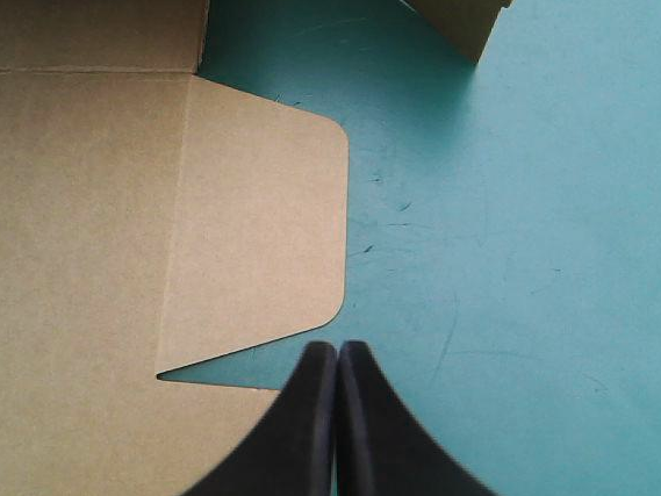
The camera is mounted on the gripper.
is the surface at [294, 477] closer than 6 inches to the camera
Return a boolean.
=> true
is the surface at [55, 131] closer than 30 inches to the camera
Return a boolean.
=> true
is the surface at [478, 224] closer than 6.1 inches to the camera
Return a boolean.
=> false
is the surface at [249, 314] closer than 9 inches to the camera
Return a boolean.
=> false
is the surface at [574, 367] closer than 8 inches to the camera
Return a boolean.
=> false
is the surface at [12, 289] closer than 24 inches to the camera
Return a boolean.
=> true
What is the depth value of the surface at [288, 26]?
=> The range from the camera to the surface at [288, 26] is 14.0 inches.
